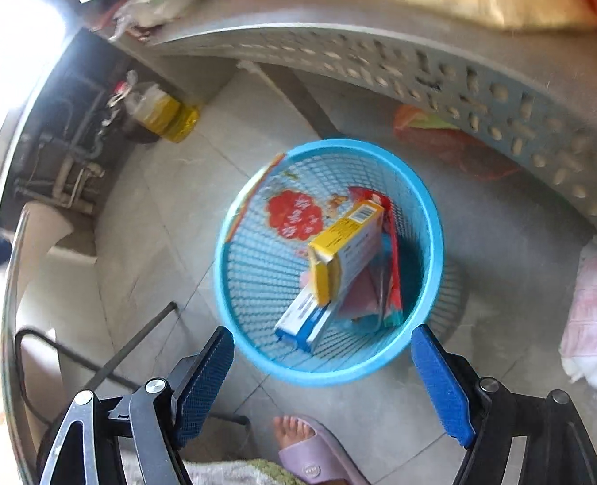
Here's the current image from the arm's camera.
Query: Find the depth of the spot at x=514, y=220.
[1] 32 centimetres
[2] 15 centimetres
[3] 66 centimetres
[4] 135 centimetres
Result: [1]
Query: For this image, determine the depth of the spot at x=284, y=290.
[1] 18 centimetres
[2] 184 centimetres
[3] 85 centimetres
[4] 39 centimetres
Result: [4]
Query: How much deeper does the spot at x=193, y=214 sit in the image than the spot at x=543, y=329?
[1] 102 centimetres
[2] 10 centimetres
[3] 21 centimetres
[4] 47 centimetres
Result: [4]
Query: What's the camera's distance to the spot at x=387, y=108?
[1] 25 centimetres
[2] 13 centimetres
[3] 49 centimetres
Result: [3]
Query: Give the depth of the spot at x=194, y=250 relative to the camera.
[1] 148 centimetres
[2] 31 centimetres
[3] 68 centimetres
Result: [3]
